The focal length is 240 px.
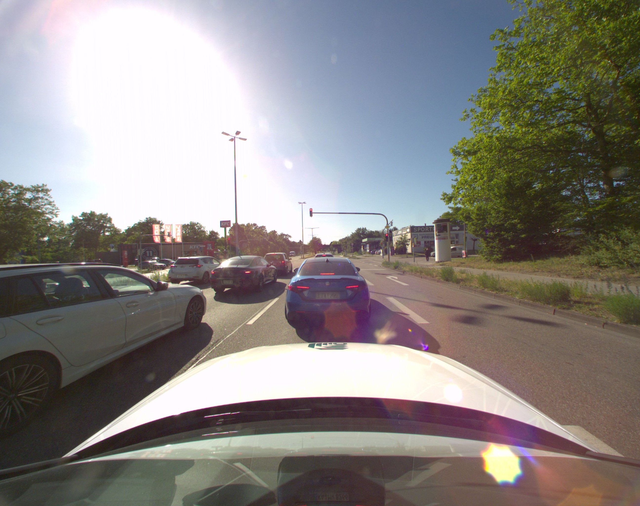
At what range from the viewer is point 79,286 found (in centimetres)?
407

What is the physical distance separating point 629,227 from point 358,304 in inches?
462

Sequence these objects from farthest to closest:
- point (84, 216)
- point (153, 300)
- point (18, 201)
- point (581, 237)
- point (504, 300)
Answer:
1. point (84, 216)
2. point (18, 201)
3. point (581, 237)
4. point (504, 300)
5. point (153, 300)

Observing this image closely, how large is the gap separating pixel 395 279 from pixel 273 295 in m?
7.59

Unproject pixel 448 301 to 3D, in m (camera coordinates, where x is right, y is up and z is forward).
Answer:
(3.79, -1.50, 7.31)

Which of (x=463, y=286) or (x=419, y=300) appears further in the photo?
(x=463, y=286)

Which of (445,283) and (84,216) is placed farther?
(84,216)

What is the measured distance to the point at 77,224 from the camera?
238ft

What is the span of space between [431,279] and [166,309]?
38.9 ft

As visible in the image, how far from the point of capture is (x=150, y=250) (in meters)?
66.7

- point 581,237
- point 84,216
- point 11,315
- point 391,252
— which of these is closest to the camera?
point 11,315

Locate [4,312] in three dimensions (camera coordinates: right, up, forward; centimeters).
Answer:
(-286, -54, 214)

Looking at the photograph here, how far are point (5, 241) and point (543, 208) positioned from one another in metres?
38.0

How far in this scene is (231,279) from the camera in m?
8.65

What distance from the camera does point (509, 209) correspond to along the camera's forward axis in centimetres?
1296

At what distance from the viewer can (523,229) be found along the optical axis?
13409 mm

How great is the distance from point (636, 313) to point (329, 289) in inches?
226

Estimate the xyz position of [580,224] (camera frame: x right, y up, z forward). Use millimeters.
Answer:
(11257, 1188, 10514)

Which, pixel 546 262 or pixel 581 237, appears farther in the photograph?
pixel 546 262

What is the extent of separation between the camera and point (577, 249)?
11.9 metres

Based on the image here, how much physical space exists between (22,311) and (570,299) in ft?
32.5

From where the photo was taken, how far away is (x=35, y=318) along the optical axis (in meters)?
2.30

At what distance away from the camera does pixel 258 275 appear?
9231 millimetres
